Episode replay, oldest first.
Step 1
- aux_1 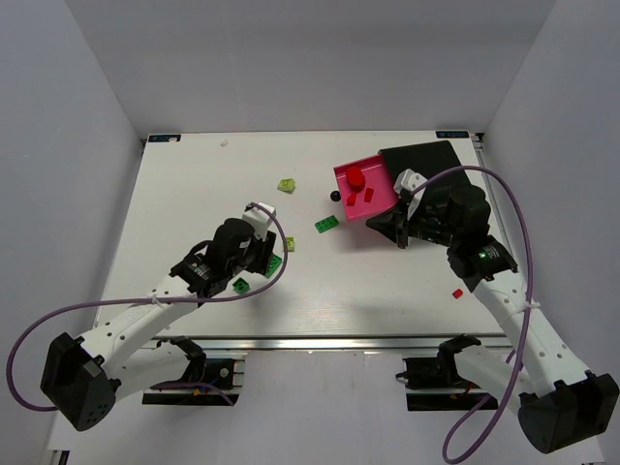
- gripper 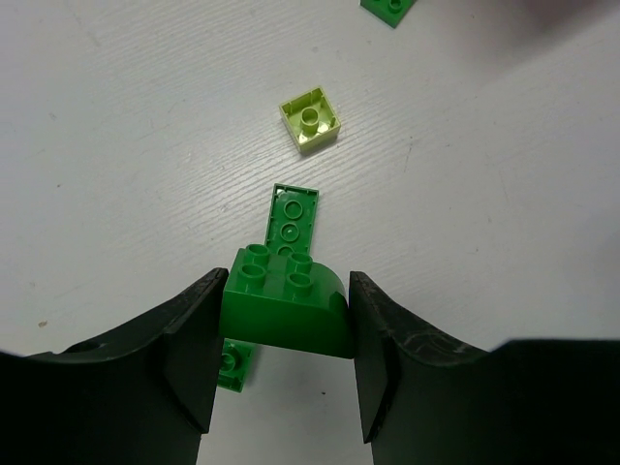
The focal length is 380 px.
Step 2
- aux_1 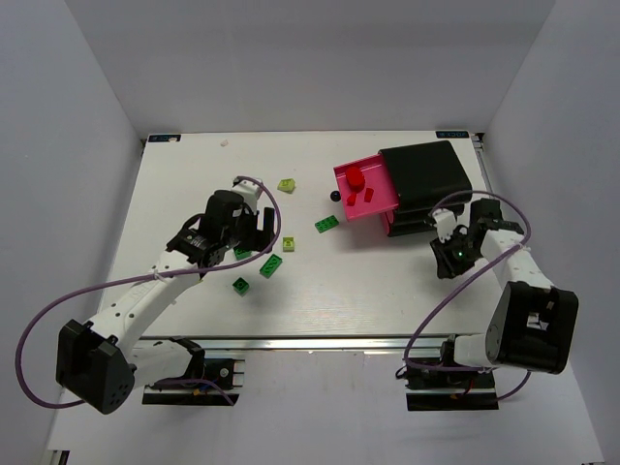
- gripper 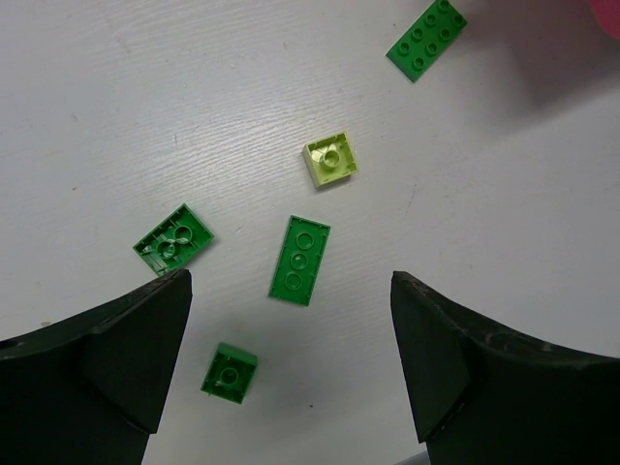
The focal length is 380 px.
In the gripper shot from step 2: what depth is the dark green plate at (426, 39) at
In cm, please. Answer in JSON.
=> {"answer_cm": 30.0}
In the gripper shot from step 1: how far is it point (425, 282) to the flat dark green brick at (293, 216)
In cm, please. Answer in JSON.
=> {"answer_cm": 10.7}
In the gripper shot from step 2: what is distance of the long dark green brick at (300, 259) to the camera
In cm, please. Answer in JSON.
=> {"answer_cm": 29.3}
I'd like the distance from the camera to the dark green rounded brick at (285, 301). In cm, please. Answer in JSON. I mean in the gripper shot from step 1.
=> {"answer_cm": 11.8}
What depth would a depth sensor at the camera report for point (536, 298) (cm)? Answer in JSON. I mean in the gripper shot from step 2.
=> {"answer_cm": 32.6}
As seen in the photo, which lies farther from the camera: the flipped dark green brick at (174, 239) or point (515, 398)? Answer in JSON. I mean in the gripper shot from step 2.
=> {"answer": "flipped dark green brick at (174, 239)"}
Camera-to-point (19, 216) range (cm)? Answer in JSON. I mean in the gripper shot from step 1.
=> {"answer_cm": 27.7}
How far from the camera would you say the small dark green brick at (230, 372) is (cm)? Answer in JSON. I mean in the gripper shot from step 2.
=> {"answer_cm": 28.0}
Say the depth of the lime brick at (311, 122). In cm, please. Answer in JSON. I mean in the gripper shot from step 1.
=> {"answer_cm": 27.1}
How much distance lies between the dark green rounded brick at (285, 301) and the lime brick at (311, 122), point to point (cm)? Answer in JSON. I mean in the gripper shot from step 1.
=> {"answer_cm": 18.3}
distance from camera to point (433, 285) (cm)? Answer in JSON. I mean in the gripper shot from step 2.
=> {"answer_cm": 31.4}
